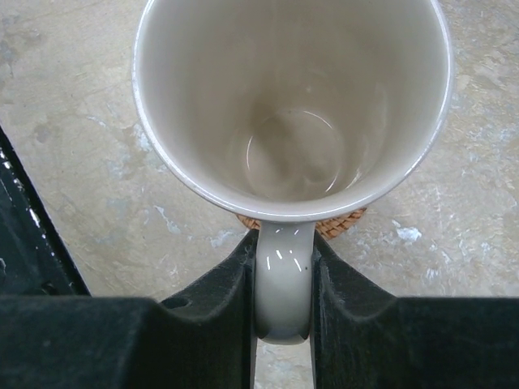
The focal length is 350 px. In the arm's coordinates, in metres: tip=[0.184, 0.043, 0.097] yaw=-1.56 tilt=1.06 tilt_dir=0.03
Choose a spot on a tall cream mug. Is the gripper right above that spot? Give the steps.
Tall cream mug: pixel (293, 89)
Spot straight below the gripper: (283, 236)
Gap right in the image ≈ 0.005 m
Gap up in the image ≈ 0.081 m
Image right, in the arm's axes = (cos(yaw), sin(yaw)) = (cos(-1.56), sin(-1.56)) = (0.011, -1.000)
Image up, in the arm's axes = (-sin(yaw), cos(yaw)) = (1.000, 0.011)
Move = gap right × image right + gap up × image up = 0.005 × (0.011, -1.000) + 0.081 × (1.000, 0.011) = (0.081, -0.004) m
Target = tip + move = (0.184, 0.043) + (0.081, -0.004) = (0.265, 0.039) m
Distance to move = √(0.081² + (-0.004)²) = 0.081 m
Lined up (within 0.02 m)? 0.081 ≥ 0.02, so no
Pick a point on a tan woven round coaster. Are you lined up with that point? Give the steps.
Tan woven round coaster: pixel (332, 228)
Spot straight below the gripper: (283, 236)
Gap right in the image ≈ 0.028 m
Gap up in the image ≈ 0.010 m
Image right, in the arm's axes = (cos(yaw), sin(yaw)) = (cos(-1.56), sin(-1.56)) = (0.011, -1.000)
Image up, in the arm's axes = (-sin(yaw), cos(yaw)) = (1.000, 0.011)
Move = gap right × image right + gap up × image up = 0.028 × (0.011, -1.000) + 0.010 × (1.000, 0.011) = (0.010, -0.028) m
Target = tip + move = (0.184, 0.043) + (0.010, -0.028) = (0.194, 0.015) m
Distance to move = √(0.010² + (-0.028)²) = 0.030 m
Lined up (within 0.02 m)? 0.030 ≥ 0.02, so no
